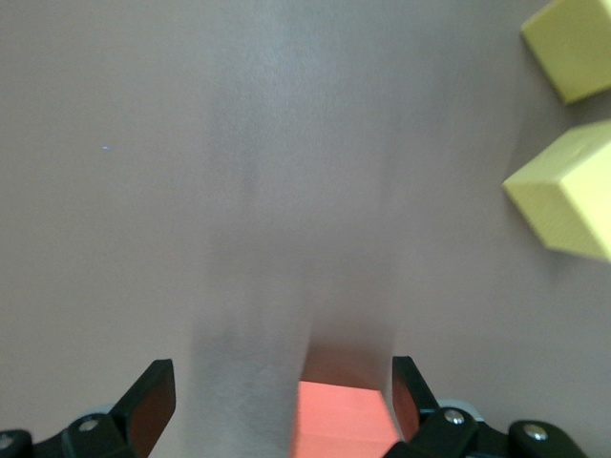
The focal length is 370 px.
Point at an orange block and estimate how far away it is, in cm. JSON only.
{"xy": [342, 422], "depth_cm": 23.7}
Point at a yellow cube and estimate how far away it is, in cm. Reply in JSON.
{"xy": [567, 35], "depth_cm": 22.8}
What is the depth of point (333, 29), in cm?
25.4
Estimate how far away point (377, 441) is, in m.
0.23
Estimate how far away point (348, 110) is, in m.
0.26
